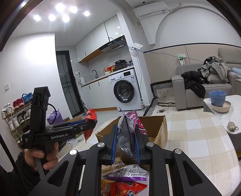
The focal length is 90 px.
1. Is it the case that the silver-and-purple snack bag near (128,132) lies farther from the camera than the spot at (88,117)?
A. Yes B. No
B
2. i need the depth for the spot at (152,53)
A. 3.60 m B. 2.21 m C. 9.58 m D. 5.87 m
B
3. how far away is the spot at (85,62) from the camera in this shot
A. 12.55 m B. 3.20 m C. 6.34 m D. 24.86 m
B
4. Which of the two, the spot at (151,113) or the spot at (83,107), is further from the camera?
A. the spot at (83,107) B. the spot at (151,113)
A
